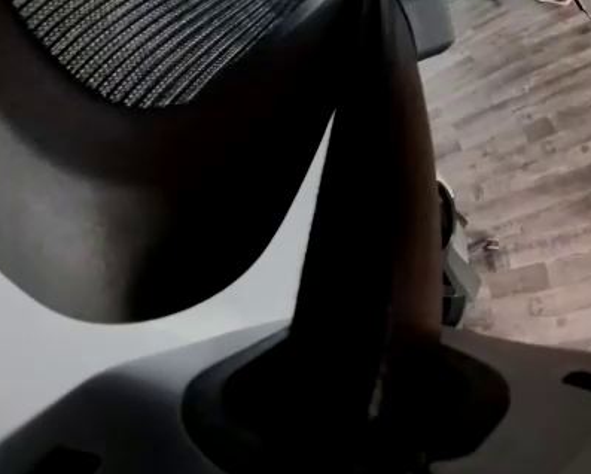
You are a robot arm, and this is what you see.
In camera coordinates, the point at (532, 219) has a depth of 57.0 cm.
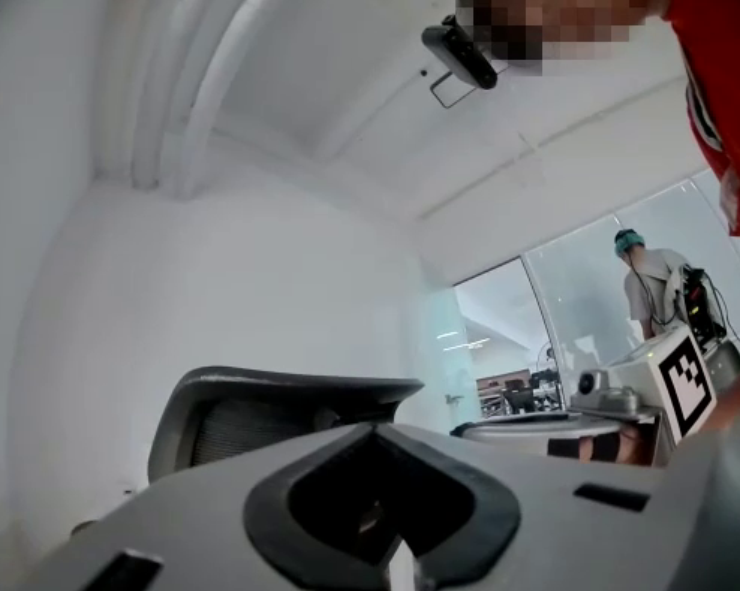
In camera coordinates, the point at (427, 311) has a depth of 223.3 cm.
